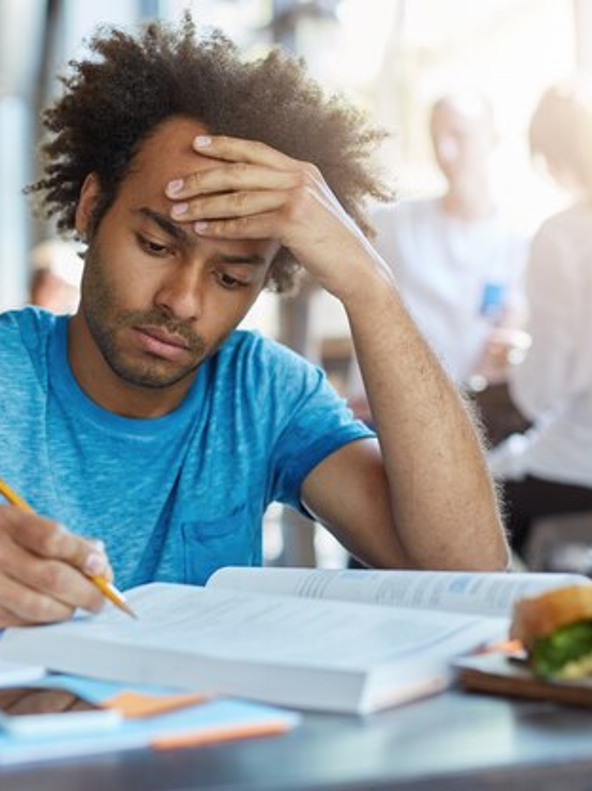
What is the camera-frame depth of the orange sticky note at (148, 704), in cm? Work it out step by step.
Opposite edges: (103, 702), (205, 702)
True size parallel to the image plane ≈ 5.4 cm
Size in pixels = 205 - 103 = 102 px
Focal length ≈ 1580 px
Depth = focal length * true size / size in pixels = 1580 * 5.4 / 102 = 83.6 cm
